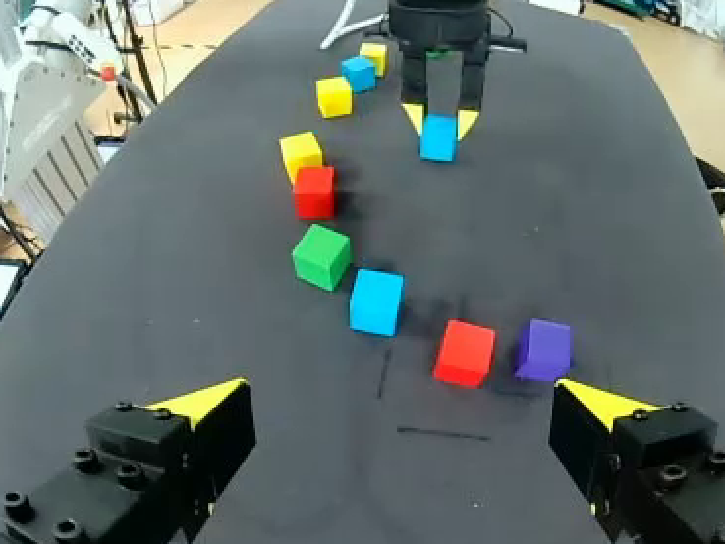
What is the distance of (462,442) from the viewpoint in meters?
0.23

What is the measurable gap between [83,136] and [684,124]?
2527mm

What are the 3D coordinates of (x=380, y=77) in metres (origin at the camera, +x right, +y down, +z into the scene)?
(0.016, -0.231, 0.457)

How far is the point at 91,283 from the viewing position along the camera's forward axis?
1.001ft

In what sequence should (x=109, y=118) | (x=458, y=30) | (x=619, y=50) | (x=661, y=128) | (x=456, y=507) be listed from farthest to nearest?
(x=109, y=118)
(x=619, y=50)
(x=661, y=128)
(x=458, y=30)
(x=456, y=507)

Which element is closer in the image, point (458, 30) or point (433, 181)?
point (458, 30)

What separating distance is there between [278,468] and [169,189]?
270 mm

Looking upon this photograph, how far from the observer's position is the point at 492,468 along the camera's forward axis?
0.727ft

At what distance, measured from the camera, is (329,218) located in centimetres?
33.5

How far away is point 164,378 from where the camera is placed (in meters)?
0.26

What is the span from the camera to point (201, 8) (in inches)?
92.72

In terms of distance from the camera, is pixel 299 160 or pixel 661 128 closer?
pixel 299 160

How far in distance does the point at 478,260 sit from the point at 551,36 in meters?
0.48

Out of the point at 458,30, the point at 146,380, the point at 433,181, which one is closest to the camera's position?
the point at 458,30

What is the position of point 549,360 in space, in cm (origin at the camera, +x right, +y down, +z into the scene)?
(11.2, 5.6, 23.1)

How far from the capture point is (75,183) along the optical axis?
608mm

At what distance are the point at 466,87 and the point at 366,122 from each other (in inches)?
4.66

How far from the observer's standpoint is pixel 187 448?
0.08 m

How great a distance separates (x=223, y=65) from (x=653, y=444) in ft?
1.93

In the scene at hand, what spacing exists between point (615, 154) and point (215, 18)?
8.789 feet

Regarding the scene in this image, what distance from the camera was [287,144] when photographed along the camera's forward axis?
347mm

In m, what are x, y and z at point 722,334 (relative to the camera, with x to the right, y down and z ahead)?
(0.298, 0.061, 0.250)

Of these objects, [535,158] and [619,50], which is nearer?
[535,158]
